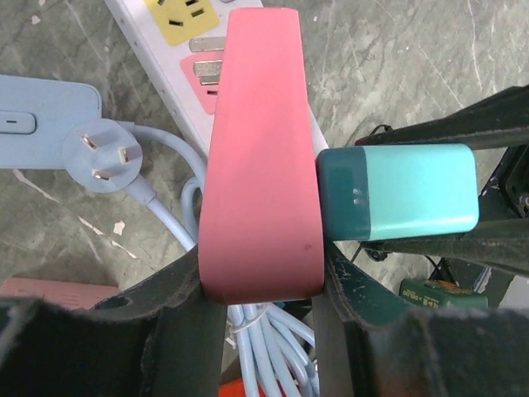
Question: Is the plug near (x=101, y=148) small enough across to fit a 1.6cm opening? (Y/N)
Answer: N

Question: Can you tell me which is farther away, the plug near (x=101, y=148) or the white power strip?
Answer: the white power strip

